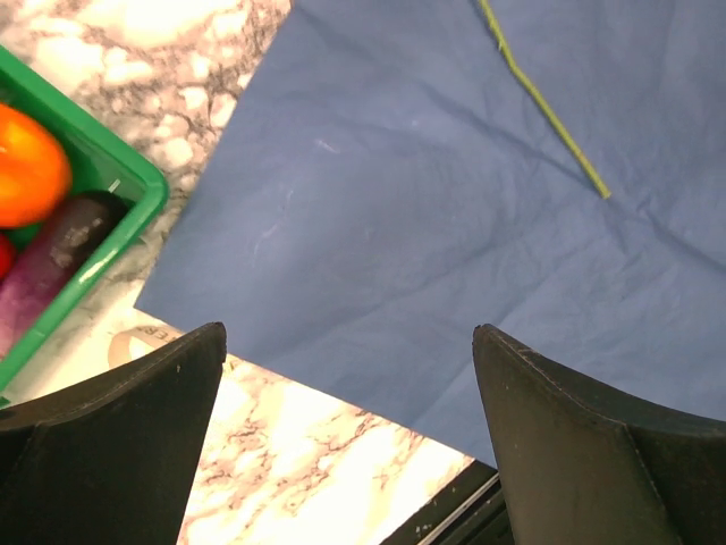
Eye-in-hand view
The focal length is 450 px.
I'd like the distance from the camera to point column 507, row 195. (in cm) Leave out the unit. 38.9
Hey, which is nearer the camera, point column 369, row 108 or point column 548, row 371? point column 548, row 371
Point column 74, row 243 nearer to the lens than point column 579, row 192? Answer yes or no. Yes
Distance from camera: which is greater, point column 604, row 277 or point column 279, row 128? point column 604, row 277
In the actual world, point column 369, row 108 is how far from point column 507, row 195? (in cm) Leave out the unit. 14.1
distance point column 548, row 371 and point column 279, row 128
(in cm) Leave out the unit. 31.0
